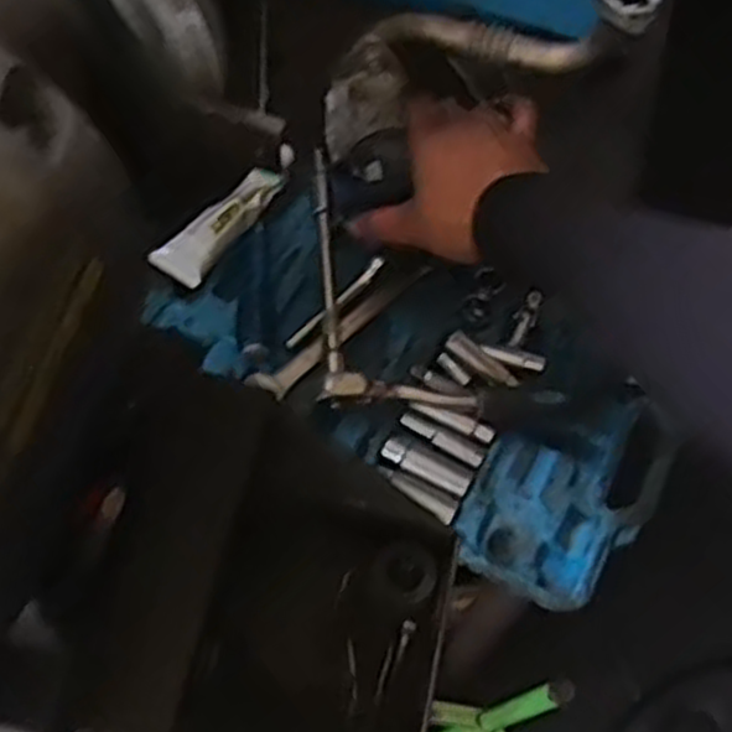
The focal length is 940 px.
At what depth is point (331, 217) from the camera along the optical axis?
0.71 m

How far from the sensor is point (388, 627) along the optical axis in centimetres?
43.3

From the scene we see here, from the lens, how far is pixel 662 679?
1317 mm

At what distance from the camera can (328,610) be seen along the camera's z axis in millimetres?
440

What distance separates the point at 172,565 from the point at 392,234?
0.34 metres

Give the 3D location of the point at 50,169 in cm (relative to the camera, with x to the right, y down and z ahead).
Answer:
(-8.1, -5.1, 24.3)

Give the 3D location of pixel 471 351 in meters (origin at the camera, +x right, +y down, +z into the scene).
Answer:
(0.074, -0.010, 0.662)

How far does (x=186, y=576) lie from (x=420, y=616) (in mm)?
121

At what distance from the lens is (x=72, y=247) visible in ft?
0.81

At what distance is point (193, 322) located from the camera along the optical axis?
674mm

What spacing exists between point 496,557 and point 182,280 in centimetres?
29.5

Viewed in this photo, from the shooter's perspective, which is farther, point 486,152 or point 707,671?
point 707,671

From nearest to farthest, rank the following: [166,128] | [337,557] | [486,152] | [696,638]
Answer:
[166,128]
[337,557]
[486,152]
[696,638]

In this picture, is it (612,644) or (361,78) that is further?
(612,644)

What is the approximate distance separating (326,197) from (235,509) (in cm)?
38.0

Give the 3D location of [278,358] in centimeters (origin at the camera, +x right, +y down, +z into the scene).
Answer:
(-6.2, -0.5, 66.6)

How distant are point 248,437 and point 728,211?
1.78 metres

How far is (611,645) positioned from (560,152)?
81.1 centimetres

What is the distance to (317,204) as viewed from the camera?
718 millimetres

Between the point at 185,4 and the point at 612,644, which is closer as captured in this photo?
the point at 185,4

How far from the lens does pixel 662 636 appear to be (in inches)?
51.04

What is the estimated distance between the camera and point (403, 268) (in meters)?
0.71

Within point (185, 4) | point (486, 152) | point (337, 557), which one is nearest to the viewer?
point (185, 4)
